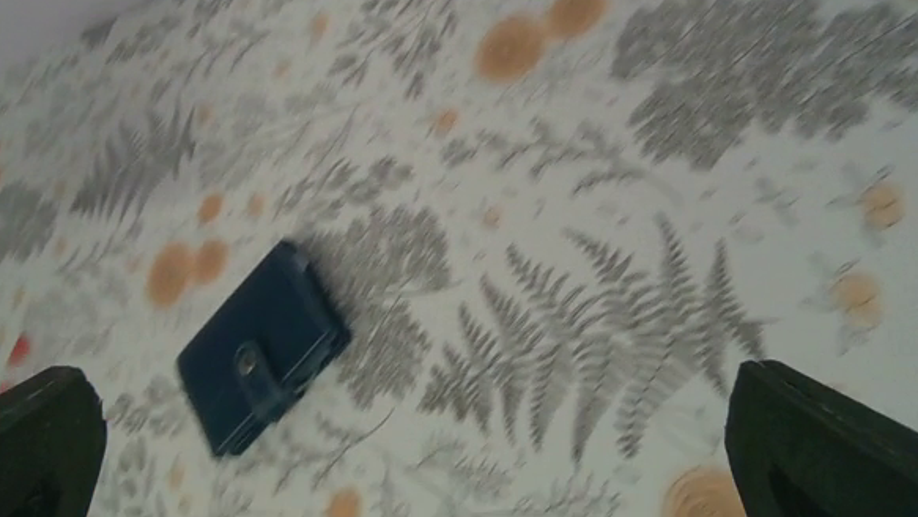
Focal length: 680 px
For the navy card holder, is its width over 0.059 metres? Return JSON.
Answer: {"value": true}
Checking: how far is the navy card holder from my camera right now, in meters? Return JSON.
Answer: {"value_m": 0.367}
